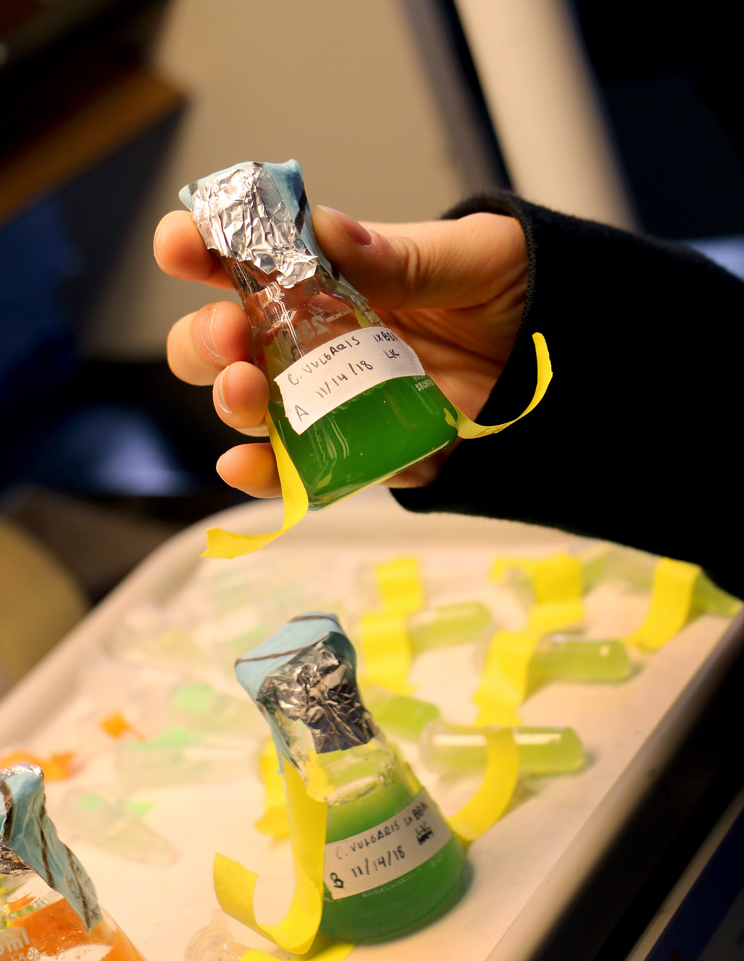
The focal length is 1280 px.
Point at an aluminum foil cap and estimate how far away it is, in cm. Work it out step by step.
Position in the image: (258, 218)
Opposite edges: (202, 178), (336, 274)
Size in pixels = sqrt((336 - 202)^2 + (274 - 178)^2) = 165 px
Physical size: about 4.3 cm
Depth = focal length * physical size / size in pixels = 1280 * 4.3 / 165 = 33.4 cm
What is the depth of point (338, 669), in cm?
33.1
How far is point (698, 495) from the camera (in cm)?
41.9
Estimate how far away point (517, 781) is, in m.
0.388
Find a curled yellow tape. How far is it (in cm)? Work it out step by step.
Position in the image: (297, 486)
Opposite edges: (202, 555), (551, 368)
Size in pixels = sqrt((551 - 202)^2 + (555 - 368)^2) = 396 px
Physical size: about 10.2 cm
Depth = focal length * physical size / size in pixels = 1280 * 10.2 / 396 = 33.0 cm
